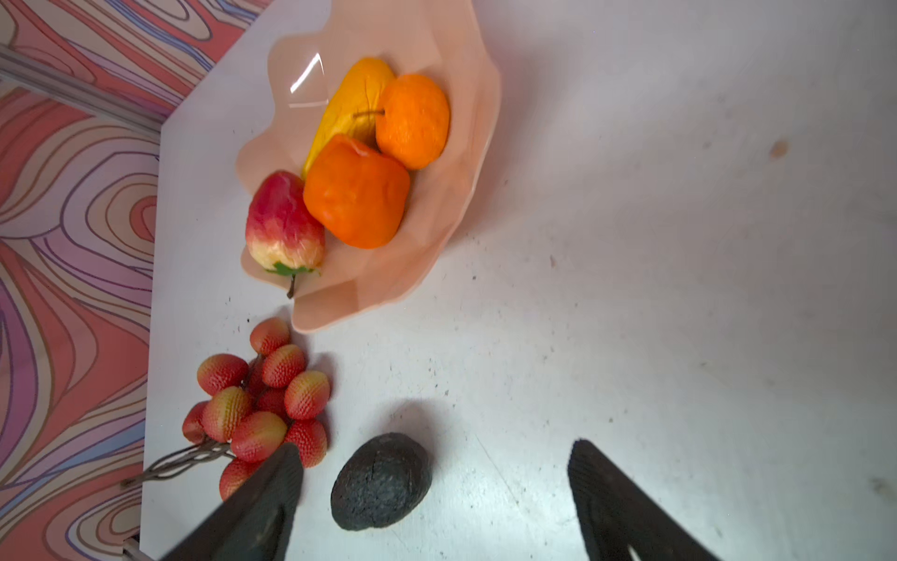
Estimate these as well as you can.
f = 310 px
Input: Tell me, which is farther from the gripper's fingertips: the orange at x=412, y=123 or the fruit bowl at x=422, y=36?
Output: the fruit bowl
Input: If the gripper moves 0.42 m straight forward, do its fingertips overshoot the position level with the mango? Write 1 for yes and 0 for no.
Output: 1
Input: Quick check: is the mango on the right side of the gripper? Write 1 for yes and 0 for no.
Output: 0
